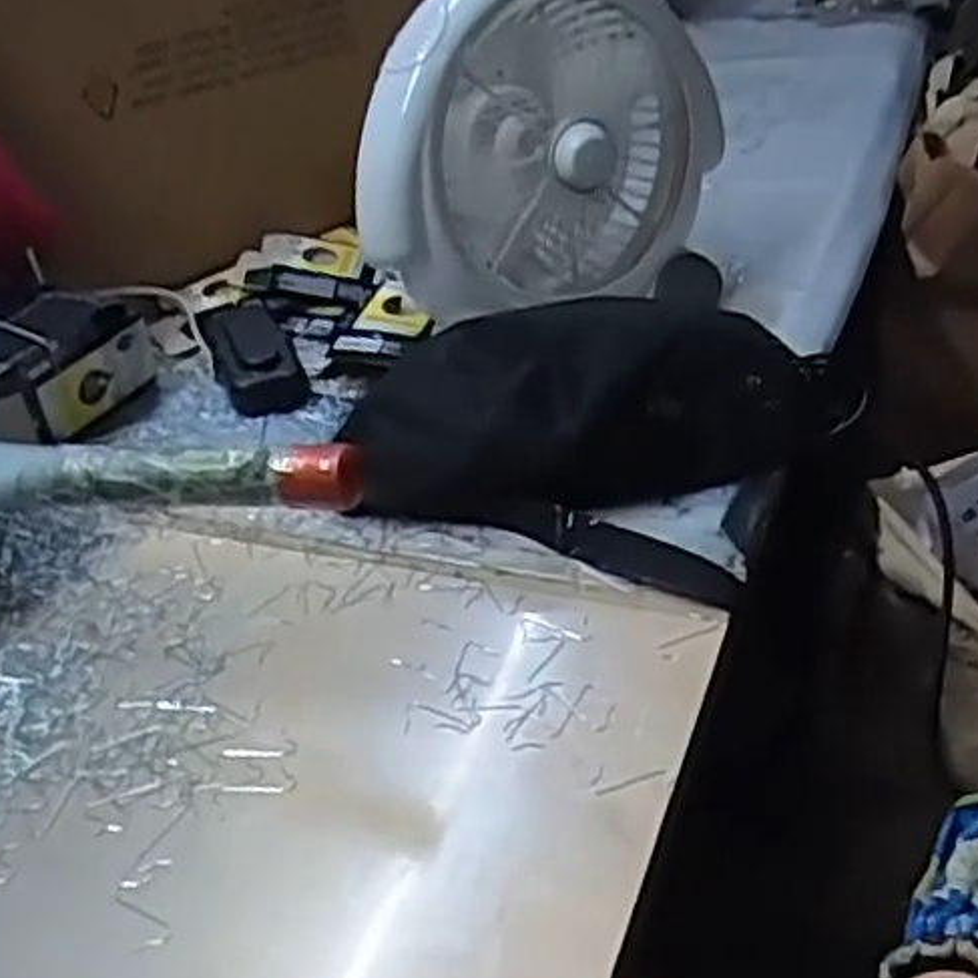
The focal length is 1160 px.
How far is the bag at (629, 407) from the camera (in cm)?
63.9
